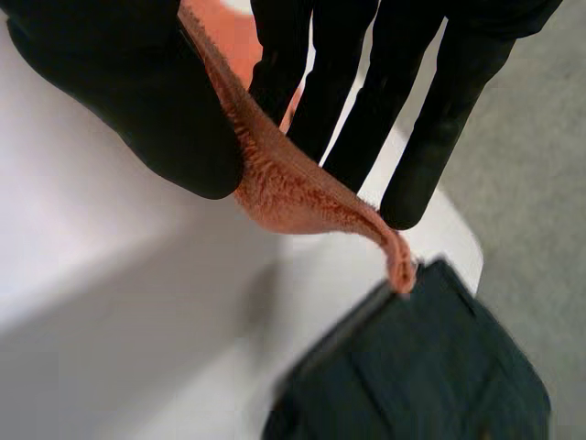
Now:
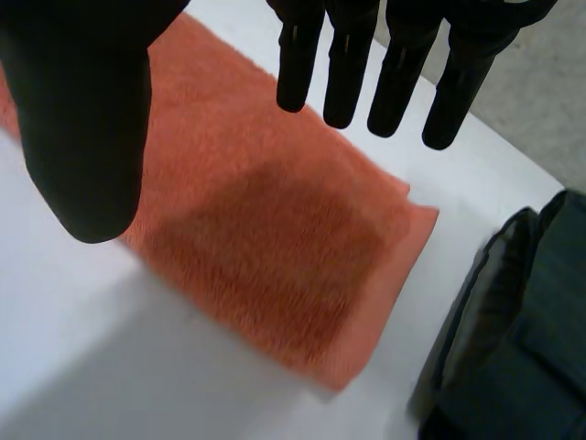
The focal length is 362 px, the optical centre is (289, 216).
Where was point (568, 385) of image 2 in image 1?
[369, 391]
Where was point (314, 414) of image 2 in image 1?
[201, 377]
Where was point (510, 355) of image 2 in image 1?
[341, 365]
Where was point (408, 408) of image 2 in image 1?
[272, 389]
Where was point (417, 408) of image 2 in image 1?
[278, 390]
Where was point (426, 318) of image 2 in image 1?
[310, 329]
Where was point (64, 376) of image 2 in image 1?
[30, 312]
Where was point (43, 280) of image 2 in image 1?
[27, 241]
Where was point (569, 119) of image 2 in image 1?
[497, 193]
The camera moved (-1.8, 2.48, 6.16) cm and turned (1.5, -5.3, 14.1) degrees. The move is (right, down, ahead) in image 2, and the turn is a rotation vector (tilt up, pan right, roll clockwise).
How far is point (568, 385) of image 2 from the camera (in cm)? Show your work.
In image 1: (369, 391)
Lens distortion: small
With the camera's turn undone = (369, 391) rotated by (-1.5, 5.3, -14.1) degrees = (450, 378)
Shift in x = 450 - 568 = -118 px
Pixels from centre = 450 - 289 = 161 px
Depth = (focal length · move right - pixels from centre · move ahead) / shift = (362 · (-1.8) - 161 · 6.16) / (-118) = (-651.6 - 991.76) / (-118) = -1643.36 / (-118) = 13.9 cm
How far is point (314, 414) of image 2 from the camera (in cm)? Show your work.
In image 1: (201, 377)
Lens distortion: small
With the camera's turn undone = (201, 377) rotated by (-1.5, 5.3, -14.1) degrees = (277, 399)
Shift in x = 277 - 314 = -37 px
Pixels from centre = 277 - 289 = -12 px
Depth = (focal length · move right - pixels from centre · move ahead) / shift = (362 · (-1.8) - (-12) · 6.16) / (-37) = (-651.6 - (-73.92)) / (-37) = -577.68 / (-37) = 15.6 cm
